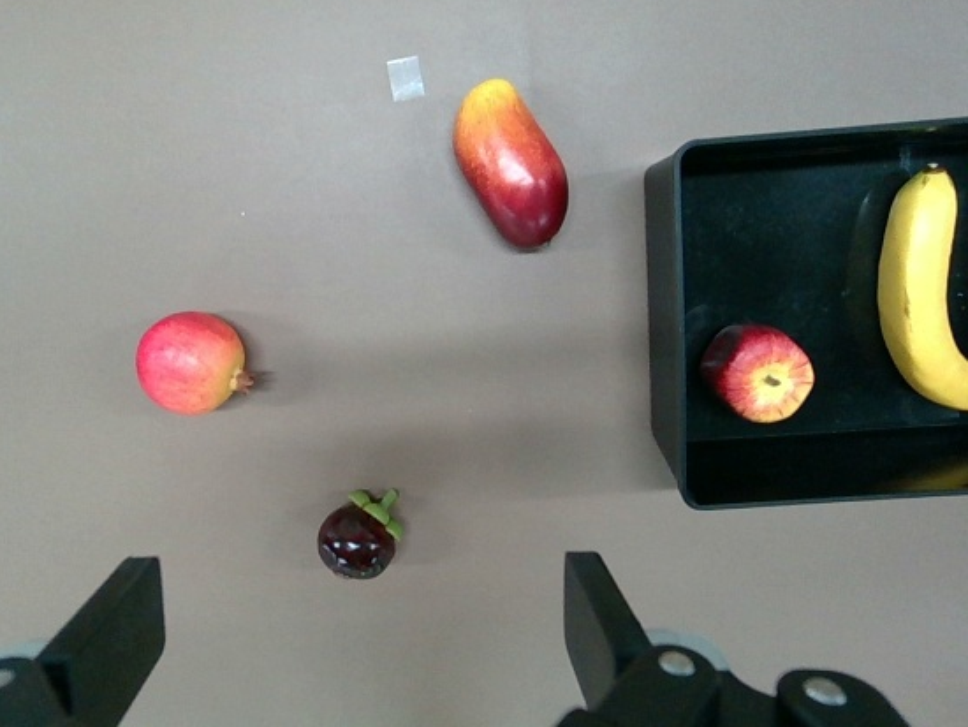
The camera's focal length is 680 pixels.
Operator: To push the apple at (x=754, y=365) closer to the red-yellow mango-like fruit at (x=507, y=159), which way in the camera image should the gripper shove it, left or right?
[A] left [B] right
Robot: [A] left
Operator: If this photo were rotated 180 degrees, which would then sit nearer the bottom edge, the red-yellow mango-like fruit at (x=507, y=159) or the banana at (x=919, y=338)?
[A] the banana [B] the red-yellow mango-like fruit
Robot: [B] the red-yellow mango-like fruit
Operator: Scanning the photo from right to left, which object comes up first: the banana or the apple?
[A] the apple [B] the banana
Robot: [B] the banana
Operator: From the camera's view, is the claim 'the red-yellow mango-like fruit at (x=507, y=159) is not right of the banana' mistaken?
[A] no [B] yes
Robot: [A] no
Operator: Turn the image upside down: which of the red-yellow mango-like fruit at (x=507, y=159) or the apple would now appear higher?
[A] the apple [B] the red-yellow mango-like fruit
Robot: [A] the apple
